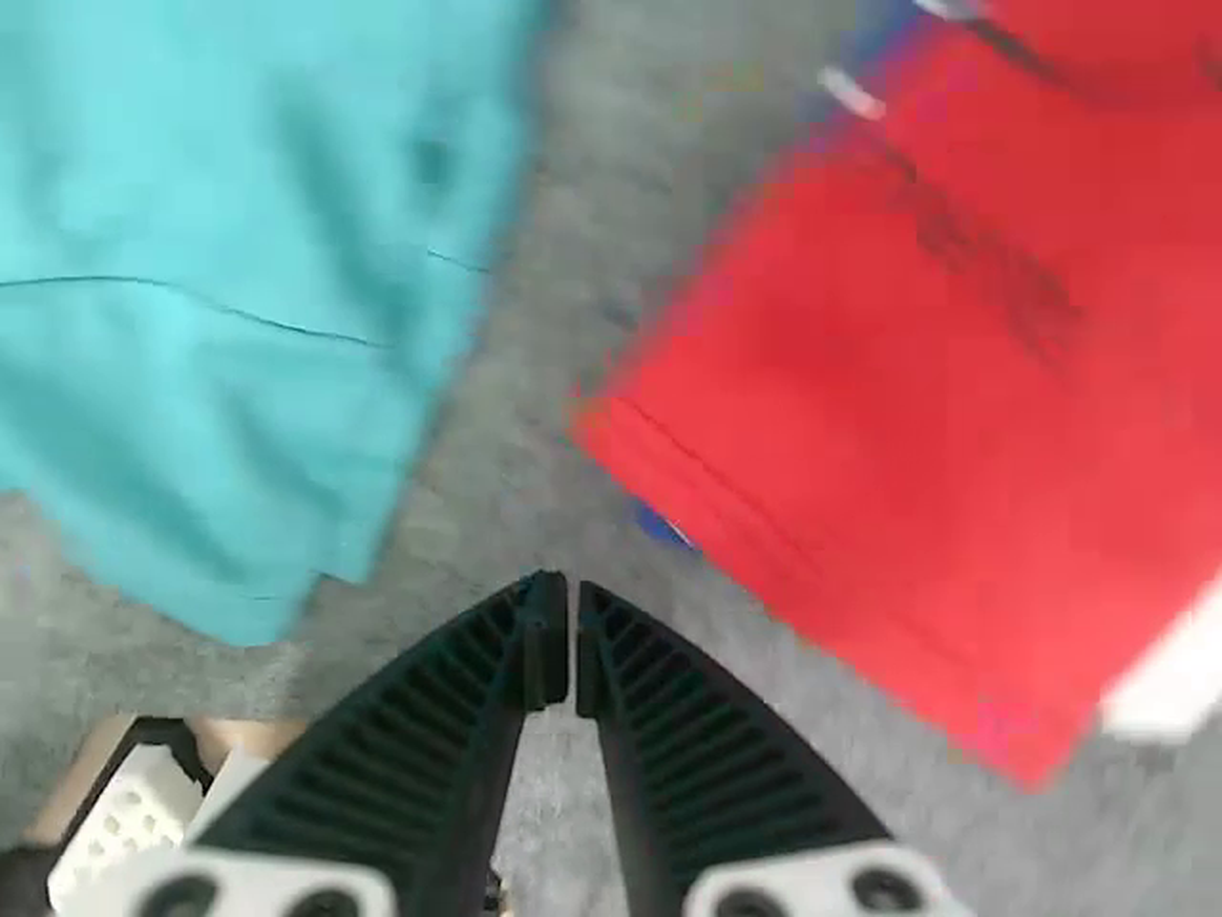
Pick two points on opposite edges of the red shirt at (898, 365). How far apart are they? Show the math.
True size ≈ 13.5 cm
Edge pixels: (898, 48), (898, 698)
Apparent size = 698 - 48 = 650 px
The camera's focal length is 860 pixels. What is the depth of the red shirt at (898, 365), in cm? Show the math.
Depth = focal length * true size / apparent size = 860 * 13.5 / 650 = 17.9 cm
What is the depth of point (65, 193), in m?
0.208
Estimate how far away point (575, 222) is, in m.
0.216
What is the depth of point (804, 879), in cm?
7.4
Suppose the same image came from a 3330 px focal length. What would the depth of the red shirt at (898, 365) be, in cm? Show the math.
Depth = focal length * true size / apparent size = 3330 * 13.5 / 650 = 69.2 cm
